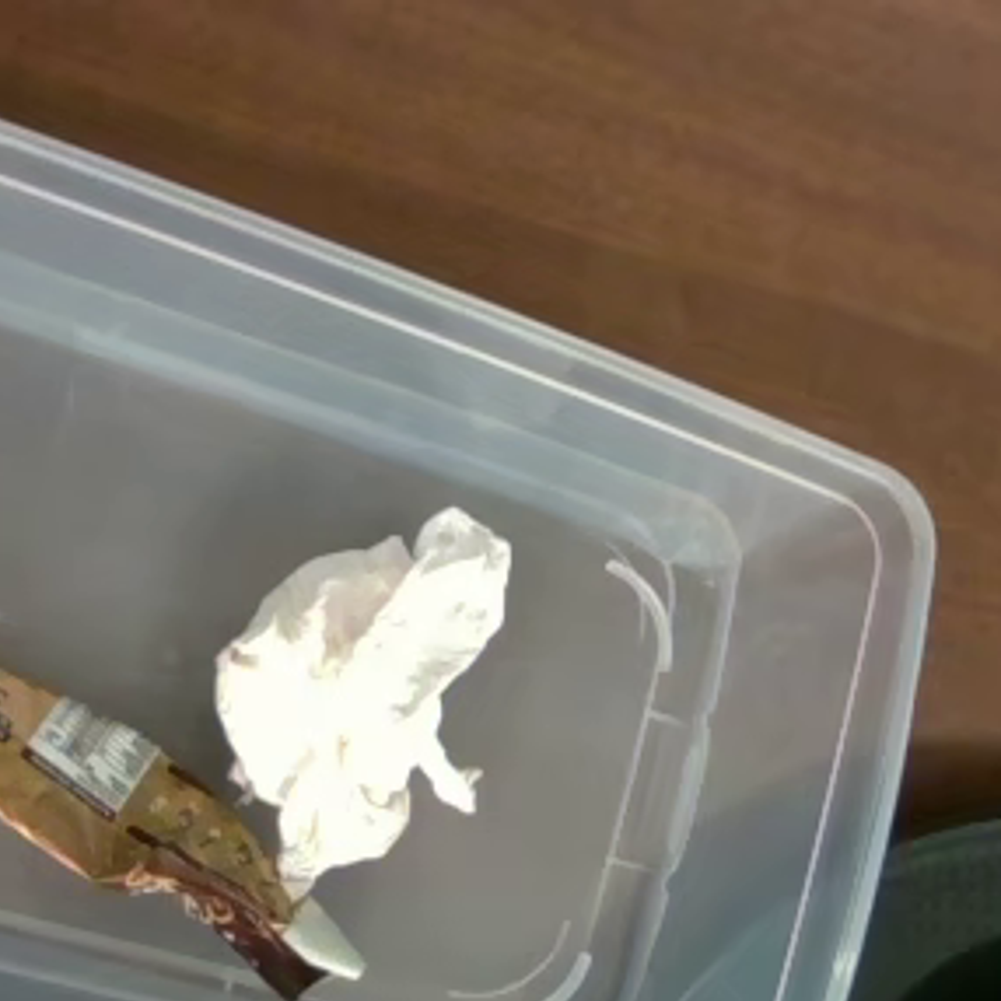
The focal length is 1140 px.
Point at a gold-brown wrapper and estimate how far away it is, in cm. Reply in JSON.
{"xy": [57, 768], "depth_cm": 29.8}
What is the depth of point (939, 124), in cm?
41.2
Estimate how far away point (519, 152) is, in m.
0.375
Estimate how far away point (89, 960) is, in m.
0.319
